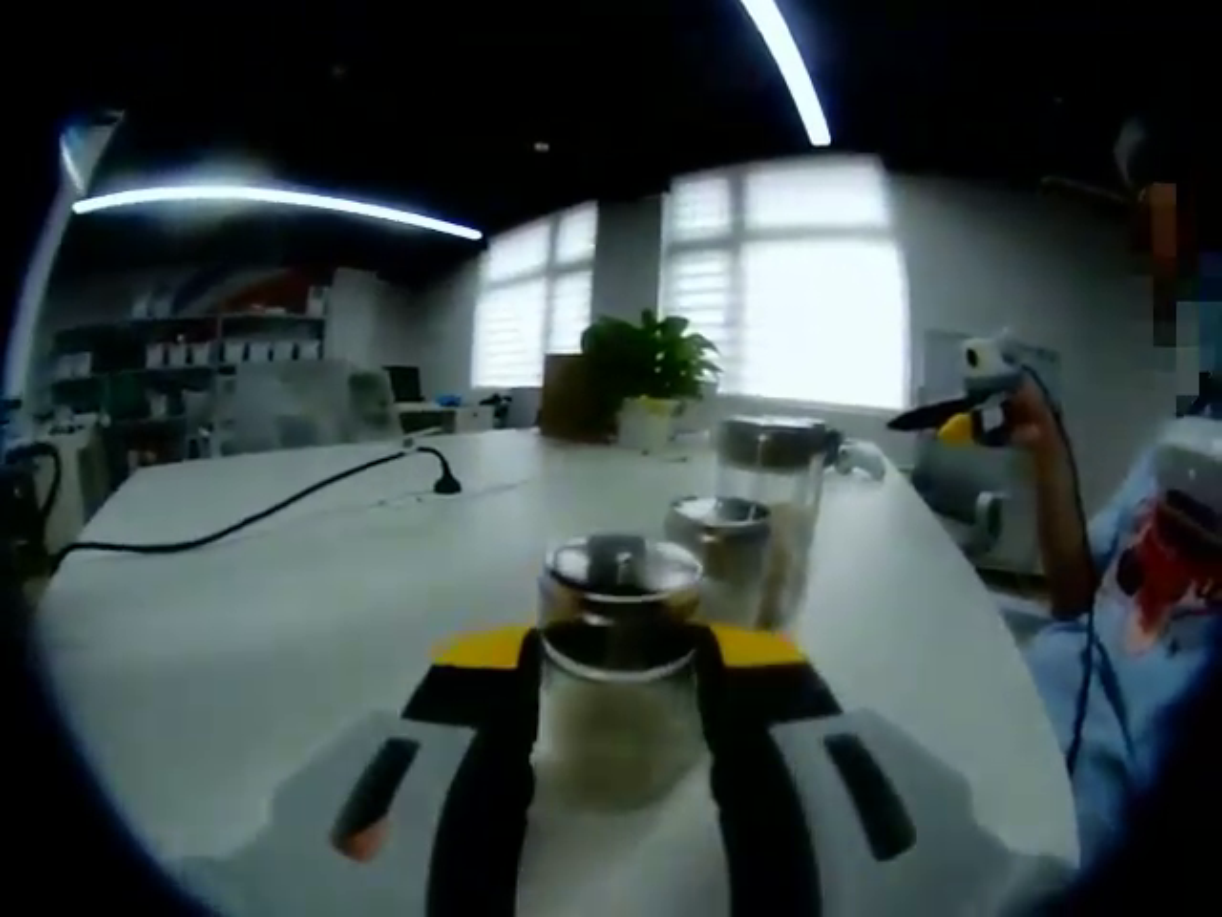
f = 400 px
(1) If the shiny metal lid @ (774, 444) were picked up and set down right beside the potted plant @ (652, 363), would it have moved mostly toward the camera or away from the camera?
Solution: Away from the camera.
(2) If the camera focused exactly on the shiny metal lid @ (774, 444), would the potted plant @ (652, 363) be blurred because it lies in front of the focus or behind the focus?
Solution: Behind the focus.
